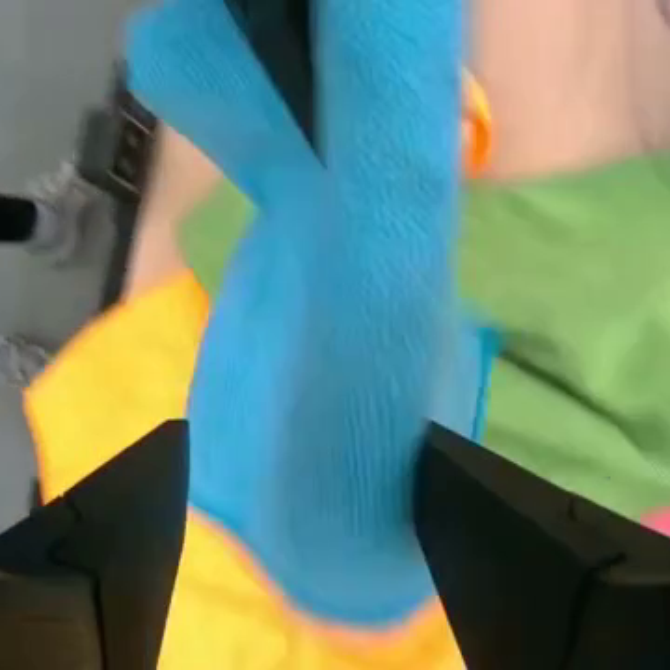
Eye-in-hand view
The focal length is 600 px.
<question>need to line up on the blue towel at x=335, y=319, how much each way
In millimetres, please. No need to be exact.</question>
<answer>right by 4 mm, up by 23 mm</answer>
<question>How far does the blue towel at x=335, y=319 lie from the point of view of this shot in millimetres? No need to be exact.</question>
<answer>101 mm</answer>
